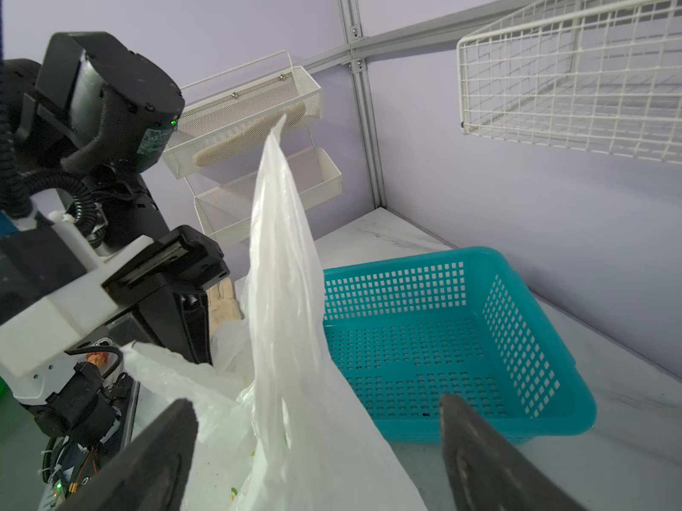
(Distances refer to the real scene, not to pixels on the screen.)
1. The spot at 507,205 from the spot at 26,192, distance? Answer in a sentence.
The vector from the spot at 507,205 to the spot at 26,192 has a length of 22.8 in.
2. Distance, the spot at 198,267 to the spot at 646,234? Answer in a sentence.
The spot at 646,234 lies at a distance from the spot at 198,267 of about 19.0 in.
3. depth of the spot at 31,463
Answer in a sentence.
The distance from the camera to the spot at 31,463 is 18.3 in.
